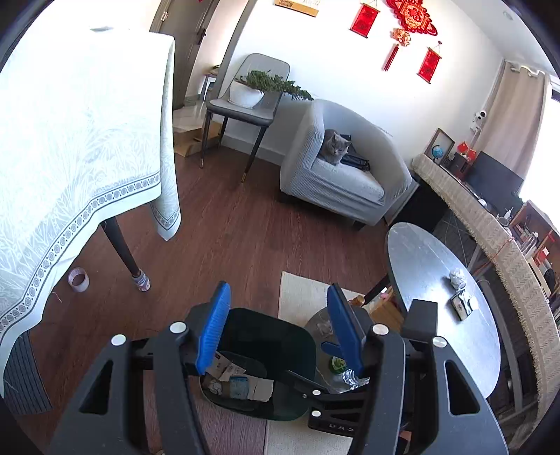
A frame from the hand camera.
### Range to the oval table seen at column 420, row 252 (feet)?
1.3 ft.

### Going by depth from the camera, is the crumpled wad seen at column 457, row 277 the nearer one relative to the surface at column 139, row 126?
no

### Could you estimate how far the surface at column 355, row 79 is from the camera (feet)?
Depth: 4.0 ft.

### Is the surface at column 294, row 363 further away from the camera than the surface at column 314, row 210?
no

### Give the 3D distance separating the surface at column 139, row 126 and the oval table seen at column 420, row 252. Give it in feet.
Around 1.9 ft, point to point.

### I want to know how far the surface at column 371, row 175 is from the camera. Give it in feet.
4.3 ft.

